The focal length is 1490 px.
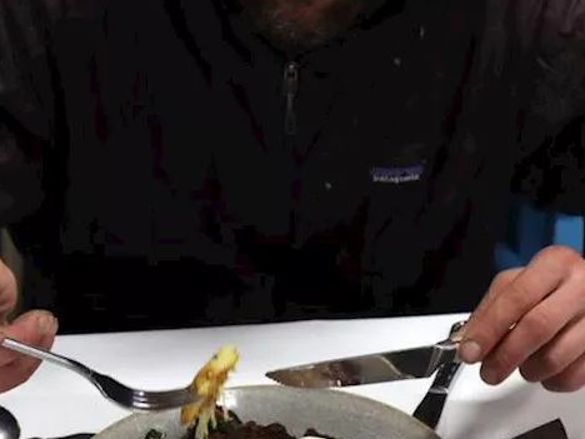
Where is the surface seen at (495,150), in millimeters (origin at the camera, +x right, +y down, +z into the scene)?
(219, -74, 1599)

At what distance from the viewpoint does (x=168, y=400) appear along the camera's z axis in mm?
1193

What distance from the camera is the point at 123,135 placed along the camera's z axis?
1539mm

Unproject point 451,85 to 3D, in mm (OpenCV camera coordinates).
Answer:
(166, -139, 1540)

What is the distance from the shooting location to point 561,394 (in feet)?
4.06

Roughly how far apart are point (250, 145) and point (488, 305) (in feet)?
1.43

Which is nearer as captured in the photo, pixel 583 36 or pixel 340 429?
pixel 340 429

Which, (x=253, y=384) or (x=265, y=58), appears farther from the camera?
(x=265, y=58)

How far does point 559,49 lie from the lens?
1.55 meters

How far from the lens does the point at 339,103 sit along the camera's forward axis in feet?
4.88

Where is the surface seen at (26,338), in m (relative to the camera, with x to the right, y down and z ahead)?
(-0.20, 0.09, 1.12)

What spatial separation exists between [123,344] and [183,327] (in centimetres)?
22

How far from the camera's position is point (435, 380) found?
1210mm

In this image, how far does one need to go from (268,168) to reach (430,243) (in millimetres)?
208

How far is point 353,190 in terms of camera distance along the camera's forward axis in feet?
5.05

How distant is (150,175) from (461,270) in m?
0.36

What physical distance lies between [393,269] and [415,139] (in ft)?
0.49

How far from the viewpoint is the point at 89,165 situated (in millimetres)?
1558

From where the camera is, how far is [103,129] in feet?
5.05

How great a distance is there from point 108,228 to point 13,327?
0.46 meters

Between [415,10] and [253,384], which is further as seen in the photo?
[415,10]
